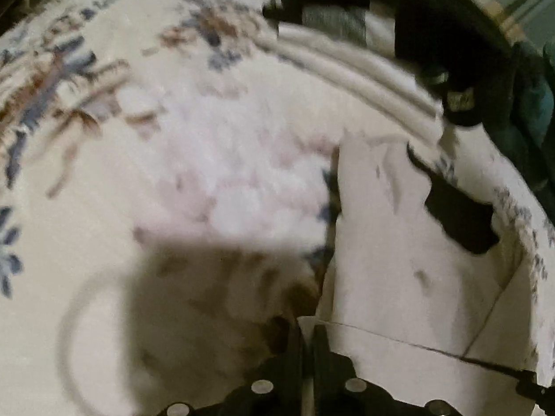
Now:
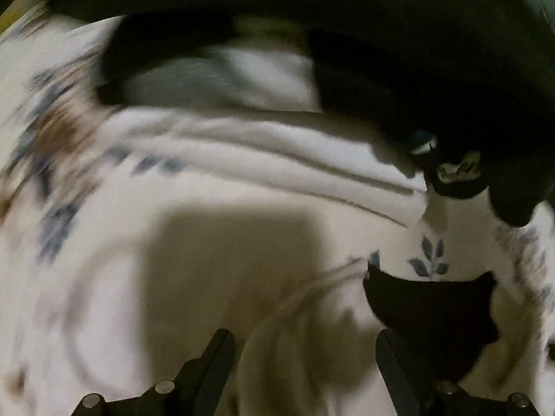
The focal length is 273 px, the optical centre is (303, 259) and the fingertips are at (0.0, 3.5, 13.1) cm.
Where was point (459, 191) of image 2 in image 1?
[462, 120]
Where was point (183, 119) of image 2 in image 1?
[320, 39]
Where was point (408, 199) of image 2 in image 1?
[432, 120]
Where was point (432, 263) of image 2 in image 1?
[447, 172]
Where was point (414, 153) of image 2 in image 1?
[435, 81]
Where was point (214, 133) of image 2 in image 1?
[335, 54]
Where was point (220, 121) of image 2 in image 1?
[340, 48]
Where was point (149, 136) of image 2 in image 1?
[292, 45]
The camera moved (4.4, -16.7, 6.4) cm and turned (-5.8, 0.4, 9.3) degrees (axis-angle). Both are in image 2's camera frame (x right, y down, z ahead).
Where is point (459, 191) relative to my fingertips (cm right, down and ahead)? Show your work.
Same point in image 1: (462, 120)
Lens distortion: too large to triangulate
Depth ≈ 16.1 cm
Right of the camera ≈ 10.7 cm
Down from the camera ≈ -4.7 cm
From the fingertips = (right, down, depth) - fingertips = (10.7, -4.7, 16.1) - (0.0, 3.5, 13.1) = (10.7, -8.2, 3.0) cm
Would the fingertips close on that exact spot? no
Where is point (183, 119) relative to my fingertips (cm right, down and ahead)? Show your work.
Same point in image 1: (320, 39)
Lens distortion: too large to triangulate
Depth ≈ 12.6 cm
Right of the camera ≈ -6.7 cm
Down from the camera ≈ -7.9 cm
From the fingertips = (right, down, depth) - fingertips = (-6.7, -7.9, 12.6) - (0.0, 3.5, 13.1) = (-6.7, -11.4, -0.5) cm
Would the fingertips close on that exact spot? no
